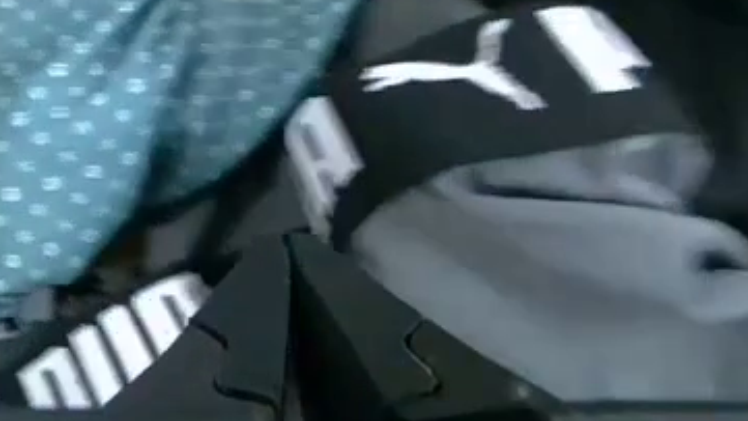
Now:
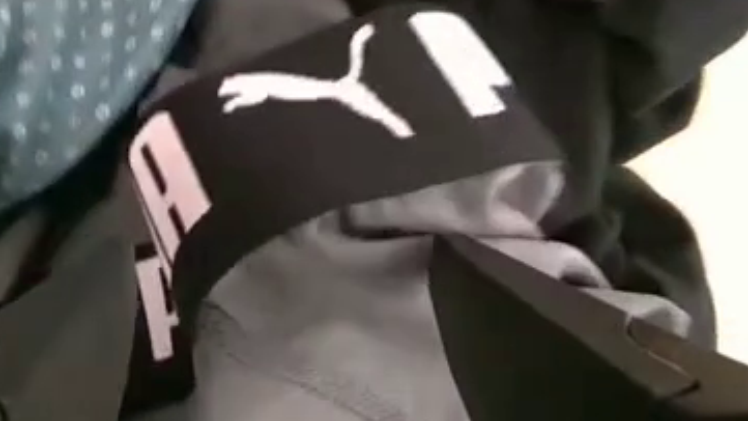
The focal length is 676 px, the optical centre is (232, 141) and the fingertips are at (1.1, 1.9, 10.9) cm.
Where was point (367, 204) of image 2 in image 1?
[494, 163]
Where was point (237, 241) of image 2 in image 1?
[377, 191]
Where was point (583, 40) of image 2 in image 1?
[731, 27]
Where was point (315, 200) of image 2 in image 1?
[445, 157]
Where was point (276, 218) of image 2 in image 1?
[411, 172]
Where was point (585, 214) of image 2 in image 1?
[746, 199]
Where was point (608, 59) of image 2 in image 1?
out of view
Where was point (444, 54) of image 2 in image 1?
[571, 41]
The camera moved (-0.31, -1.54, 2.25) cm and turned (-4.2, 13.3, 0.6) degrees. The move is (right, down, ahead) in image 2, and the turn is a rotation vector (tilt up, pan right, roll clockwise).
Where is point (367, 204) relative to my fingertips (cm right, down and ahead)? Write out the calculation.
Same point in image 1: (494, 163)
Lens distortion: small
Without the rotation = (494, 163) rotated by (4.2, -13.3, -0.6) degrees = (326, 112)
Shift in y = 112 - 204 = -92 px
Pixels from centre = 112 - 141 = -29 px
Depth = (focal length * move down - pixels from centre * move ahead) / shift = (676 * (-1.54) - (-29) * 2.25) / (-92) = (-1041.04 - (-65.25)) / (-92) = -975.79 / (-92) = 10.6 cm
Right of the camera = (x - centre x) * depth / focal length = (367 - 232) * 10.6 / 676 = 2.1 cm
Down from the camera = (y - centre y) * depth / focal length = (204 - 141) * 10.6 / 676 = 1.0 cm
From the fingertips = (right, down, depth) - fingertips = (2.1, 1.0, 10.6) - (1.1, 1.9, 10.9) = (1.0, -0.9, -0.3) cm
Would closing now pinch that exact spot? yes
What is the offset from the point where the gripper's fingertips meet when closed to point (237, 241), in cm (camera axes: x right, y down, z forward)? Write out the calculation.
Same point in image 1: (377, 191)
Lens distortion: small
Without the rotation = (377, 191) rotated by (4.2, -13.3, -0.6) degrees = (218, 140)
Shift in y = 140 - 241 = -101 px
Pixels from centre = 140 - 141 = -1 px
Depth = (focal length * move down - pixels from centre * move ahead) / shift = (676 * (-1.54) - (-1) * 2.25) / (-101) = (-1041.04 - (-2.25)) / (-101) = -1038.79 / (-101) = 10.3 cm
Right of the camera = (x - centre x) * depth / focal length = (237 - 232) * 10.3 / 676 = 0.1 cm
Down from the camera = (y - centre y) * depth / focal length = (241 - 141) * 10.3 / 676 = 1.5 cm
From the fingertips = (right, down, depth) - fingertips = (0.1, 1.5, 10.3) - (1.1, 1.9, 10.9) = (-1.0, -0.4, -0.6) cm
Would closing now pinch that exact spot? yes
